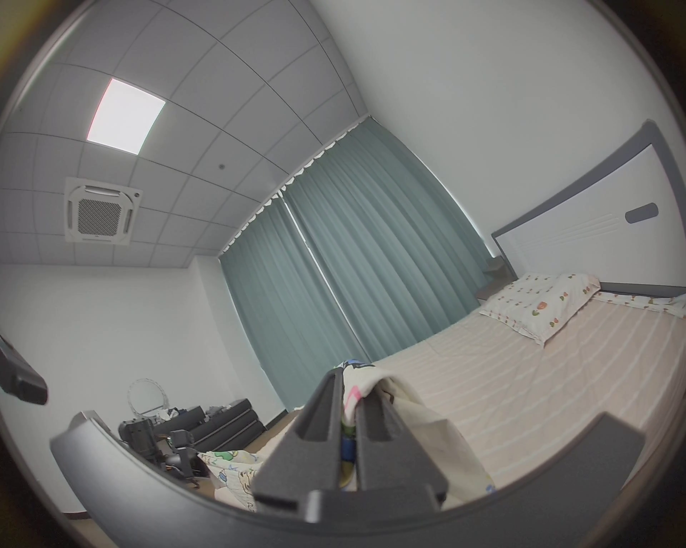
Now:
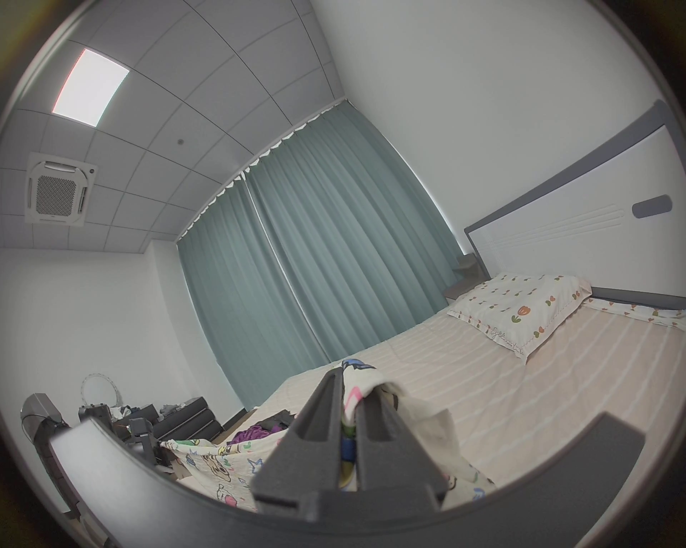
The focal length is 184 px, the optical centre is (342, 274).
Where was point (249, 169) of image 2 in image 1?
[285, 188]
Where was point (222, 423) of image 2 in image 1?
[264, 423]
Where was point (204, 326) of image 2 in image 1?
[248, 334]
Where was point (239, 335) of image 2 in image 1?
[283, 340]
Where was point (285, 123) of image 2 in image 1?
[316, 144]
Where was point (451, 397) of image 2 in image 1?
[484, 378]
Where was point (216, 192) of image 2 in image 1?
[255, 210]
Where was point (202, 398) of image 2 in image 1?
[246, 400]
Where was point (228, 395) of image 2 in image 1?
[270, 397]
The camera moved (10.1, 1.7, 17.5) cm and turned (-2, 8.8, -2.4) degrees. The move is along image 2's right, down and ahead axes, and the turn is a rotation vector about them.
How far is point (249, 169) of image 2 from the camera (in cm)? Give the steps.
Match in image 1: (285, 188)
Lens distortion: too large to triangulate
Depth by eye ≈ 205.1 cm
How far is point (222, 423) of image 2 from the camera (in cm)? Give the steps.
Match in image 1: (264, 423)
Lens distortion: too large to triangulate
Depth by eye ≈ 171.5 cm
